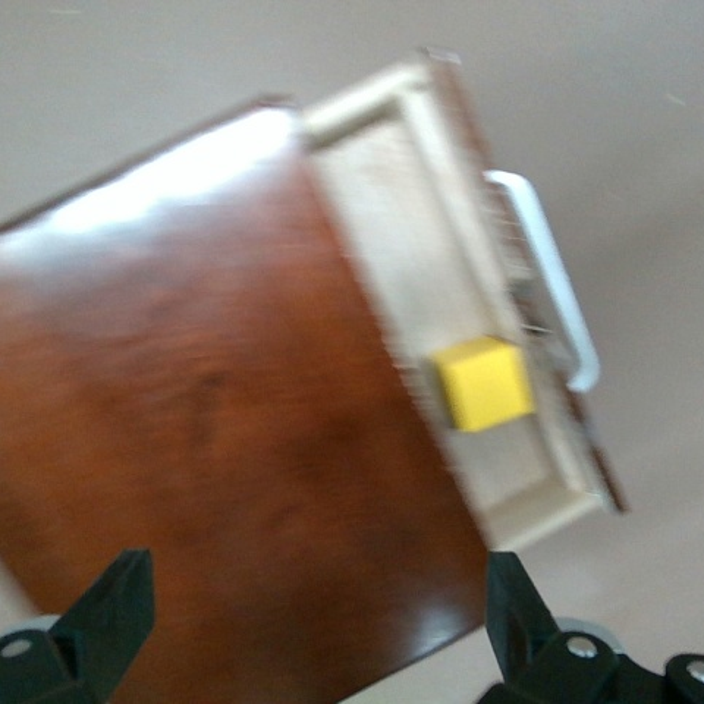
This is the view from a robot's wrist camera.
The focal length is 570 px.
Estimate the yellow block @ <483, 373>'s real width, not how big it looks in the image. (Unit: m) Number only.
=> 0.076
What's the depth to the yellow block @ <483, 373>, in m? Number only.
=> 0.513
